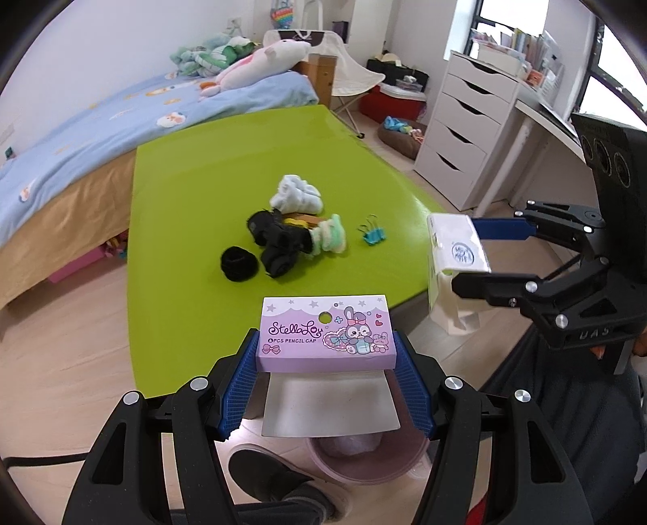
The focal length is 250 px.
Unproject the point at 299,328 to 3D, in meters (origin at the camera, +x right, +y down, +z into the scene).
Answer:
(-0.013, 0.025, 0.114)

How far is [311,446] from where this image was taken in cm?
29.3

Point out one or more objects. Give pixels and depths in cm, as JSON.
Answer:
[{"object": "green table", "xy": [194, 194], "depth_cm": 32.0}, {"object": "purple pencil-cap box", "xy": [326, 334], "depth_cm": 11.2}]

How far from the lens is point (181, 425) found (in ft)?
0.172

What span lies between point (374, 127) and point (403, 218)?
1.506 meters

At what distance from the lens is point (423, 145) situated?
104.3cm

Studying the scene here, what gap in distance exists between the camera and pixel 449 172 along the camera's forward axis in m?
0.985

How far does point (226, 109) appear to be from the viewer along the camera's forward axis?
19.33 inches

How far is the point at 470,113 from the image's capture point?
2.398 ft

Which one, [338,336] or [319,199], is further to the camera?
[319,199]

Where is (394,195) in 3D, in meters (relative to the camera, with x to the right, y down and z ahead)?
(0.105, -0.121, 0.362)

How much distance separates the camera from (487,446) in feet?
1.448

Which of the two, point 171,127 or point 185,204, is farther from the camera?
point 171,127

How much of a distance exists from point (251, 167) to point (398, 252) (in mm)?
268

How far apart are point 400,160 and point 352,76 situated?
0.606 meters

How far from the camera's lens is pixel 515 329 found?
68.4 centimetres

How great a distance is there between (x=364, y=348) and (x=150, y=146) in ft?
2.012

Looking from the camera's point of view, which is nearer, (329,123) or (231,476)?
(231,476)
